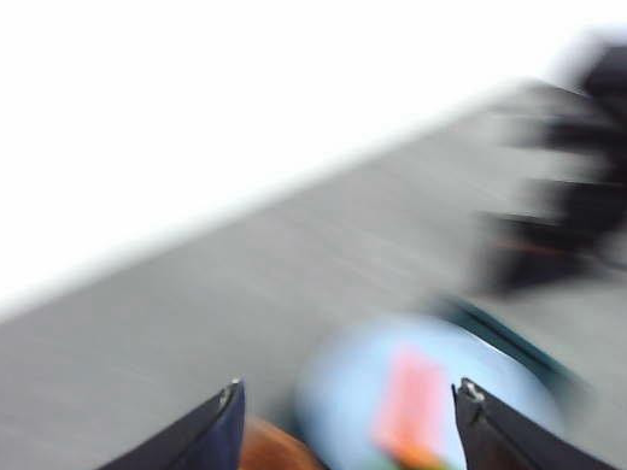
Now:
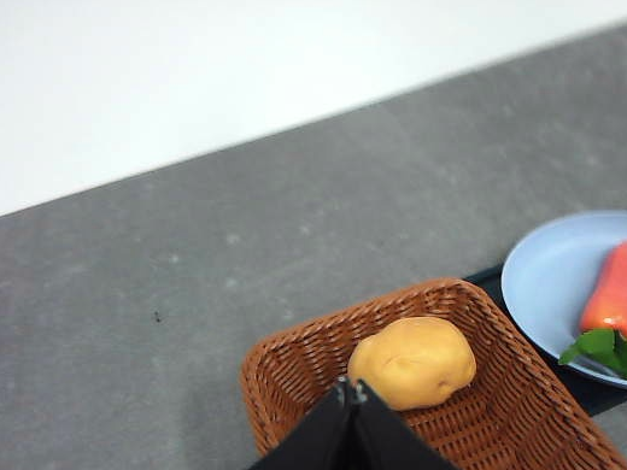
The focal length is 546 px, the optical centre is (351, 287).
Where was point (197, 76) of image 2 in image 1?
[2, 223]
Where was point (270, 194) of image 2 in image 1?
[93, 332]
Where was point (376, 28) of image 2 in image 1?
[187, 156]
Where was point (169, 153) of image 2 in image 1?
out of view
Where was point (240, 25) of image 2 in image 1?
[42, 171]
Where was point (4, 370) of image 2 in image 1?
out of view
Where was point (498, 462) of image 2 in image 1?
out of view
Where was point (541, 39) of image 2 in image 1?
[349, 145]
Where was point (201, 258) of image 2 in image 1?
[18, 417]
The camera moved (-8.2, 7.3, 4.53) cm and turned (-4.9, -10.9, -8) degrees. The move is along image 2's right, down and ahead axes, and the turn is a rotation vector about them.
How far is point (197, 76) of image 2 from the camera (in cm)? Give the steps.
In image 1: (2, 223)
Lens distortion: small
Without the rotation = (2, 223) rotated by (4.9, 10.9, 8) degrees = (143, 146)
Parallax in y = 146 - 76 = 70 px
Pixels from centre = 146 - 287 = -141 px
Depth = (focal length × move down - pixels from centre × move ahead) / parallax = (546 × 7.3 - (-141) × 4.53) / 70 = (3985.8 - (-638.73)) / 70 = 4624.53 / 70 = 66.1 cm
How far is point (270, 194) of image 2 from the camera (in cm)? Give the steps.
In image 1: (93, 332)
Lens distortion: small
Without the rotation = (93, 332) rotated by (4.9, 10.9, 8) degrees = (211, 257)
Parallax in y = 257 - 194 = 63 px
Pixels from centre = 257 - 287 = -30 px
Depth = (focal length × move down - pixels from centre × move ahead) / parallax = (546 × 7.3 - (-30) × 4.53) / 63 = (3985.8 - (-135.9)) / 63 = 4121.7 / 63 = 65.4 cm
